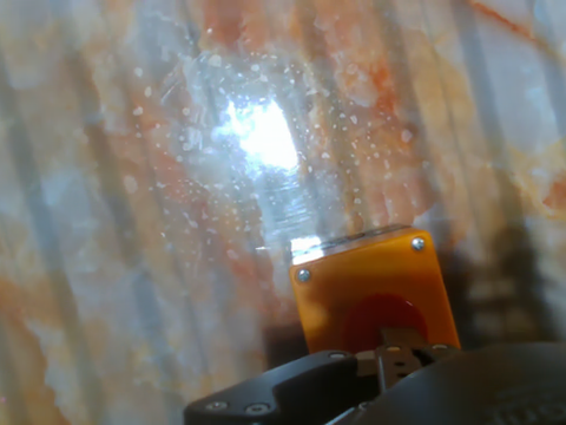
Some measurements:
Looking at this photo, what's the depth of the orange box seen at (362, 280)?

25.6 centimeters.

Distance, the orange box seen at (362, 280) to the spot at (465, 96)?

13.9 centimeters.

Say the depth of the spot at (465, 96).

31.7 centimeters.

How much distance separates the camera from the spot at (474, 26)?

31.6 centimeters.

How far off is the spot at (237, 51) from whoever took this picture?

31.7 centimeters.

I need the actual distance from the spot at (237, 51) to the spot at (97, 216), not the on-screen one.

12.8 centimeters.

How far apart, point to point, are the spot at (474, 26) and the spot at (171, 355)?

26.8 centimeters.

The spot at (560, 119) and the spot at (18, 136): distance?

32.2 centimeters.

